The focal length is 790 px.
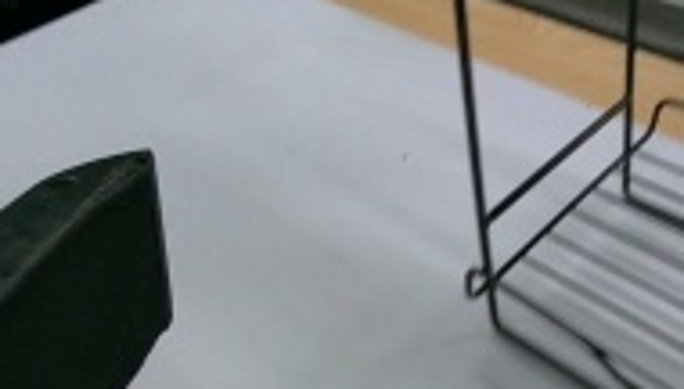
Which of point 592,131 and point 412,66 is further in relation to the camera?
point 412,66

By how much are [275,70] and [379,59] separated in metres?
0.071

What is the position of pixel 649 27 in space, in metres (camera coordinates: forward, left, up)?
(1.556, -0.651, 0.353)

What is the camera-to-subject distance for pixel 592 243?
0.370 m

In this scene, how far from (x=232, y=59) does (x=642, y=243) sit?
12.57 inches

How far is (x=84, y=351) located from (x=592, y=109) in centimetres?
40.9

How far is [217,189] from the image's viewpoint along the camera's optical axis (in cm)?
45.6

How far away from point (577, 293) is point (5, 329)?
0.315 metres

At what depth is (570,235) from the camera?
0.377 m

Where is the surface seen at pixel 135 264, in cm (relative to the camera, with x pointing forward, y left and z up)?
(8.8, 2.1, -0.7)

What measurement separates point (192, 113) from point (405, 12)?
0.191m

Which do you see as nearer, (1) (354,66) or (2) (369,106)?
(2) (369,106)

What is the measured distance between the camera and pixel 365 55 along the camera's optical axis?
53.4 cm

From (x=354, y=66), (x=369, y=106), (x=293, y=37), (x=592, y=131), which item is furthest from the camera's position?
(x=293, y=37)

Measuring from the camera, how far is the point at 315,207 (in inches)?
16.87

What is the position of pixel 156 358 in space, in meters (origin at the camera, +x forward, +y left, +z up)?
(0.373, 0.080, -0.072)

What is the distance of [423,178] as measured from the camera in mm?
430

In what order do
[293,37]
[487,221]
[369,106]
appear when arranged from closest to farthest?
[487,221] → [369,106] → [293,37]

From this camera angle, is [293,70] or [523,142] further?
[293,70]

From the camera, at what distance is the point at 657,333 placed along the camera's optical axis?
326 millimetres

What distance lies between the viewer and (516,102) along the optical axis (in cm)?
46.3

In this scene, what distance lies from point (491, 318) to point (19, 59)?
43.6 cm

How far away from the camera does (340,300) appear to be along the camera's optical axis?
1.235 feet
